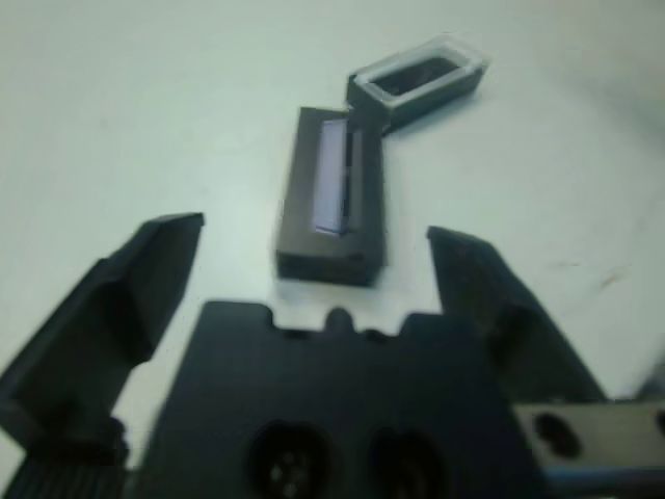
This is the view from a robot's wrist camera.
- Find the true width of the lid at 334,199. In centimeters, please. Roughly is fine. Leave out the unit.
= 5
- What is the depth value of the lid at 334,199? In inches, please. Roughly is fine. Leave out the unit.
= 6
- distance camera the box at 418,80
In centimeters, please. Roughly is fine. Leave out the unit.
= 22
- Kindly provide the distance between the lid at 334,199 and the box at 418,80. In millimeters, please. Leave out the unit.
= 133
